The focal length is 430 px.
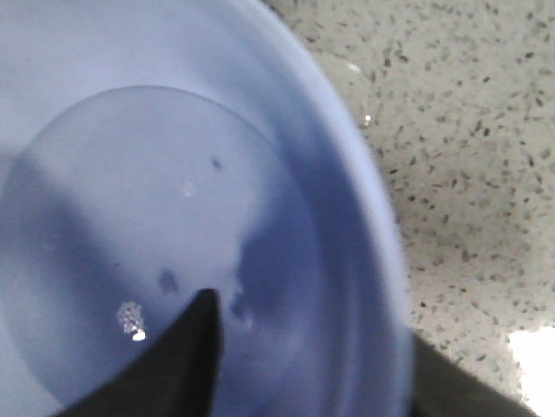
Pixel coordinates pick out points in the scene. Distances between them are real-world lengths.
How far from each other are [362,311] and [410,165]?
0.178 ft

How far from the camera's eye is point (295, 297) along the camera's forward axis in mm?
121

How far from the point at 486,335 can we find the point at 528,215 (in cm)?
3.7

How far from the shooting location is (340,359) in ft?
0.333

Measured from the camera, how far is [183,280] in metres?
0.133

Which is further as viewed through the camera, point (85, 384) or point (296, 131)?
point (85, 384)

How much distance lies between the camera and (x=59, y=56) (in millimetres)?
119

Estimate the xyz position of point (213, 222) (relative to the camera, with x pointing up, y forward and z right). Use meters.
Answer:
(-0.004, 0.131, -0.019)

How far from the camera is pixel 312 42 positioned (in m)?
0.136

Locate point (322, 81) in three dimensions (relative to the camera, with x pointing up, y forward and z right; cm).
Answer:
(4.0, 13.5, 1.4)

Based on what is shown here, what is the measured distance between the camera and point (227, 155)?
0.423 feet

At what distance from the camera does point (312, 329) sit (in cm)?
11.6

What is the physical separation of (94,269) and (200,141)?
0.054 m

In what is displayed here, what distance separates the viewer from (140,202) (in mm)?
135

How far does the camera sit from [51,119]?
0.132 metres

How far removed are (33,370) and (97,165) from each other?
6.9cm

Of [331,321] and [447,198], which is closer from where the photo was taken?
[331,321]

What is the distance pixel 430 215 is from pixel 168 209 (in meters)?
0.080

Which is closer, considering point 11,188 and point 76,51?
point 76,51

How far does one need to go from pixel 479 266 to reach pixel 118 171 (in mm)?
113

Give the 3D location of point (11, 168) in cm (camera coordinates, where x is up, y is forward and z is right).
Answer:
(1.3, 13.8, -8.3)
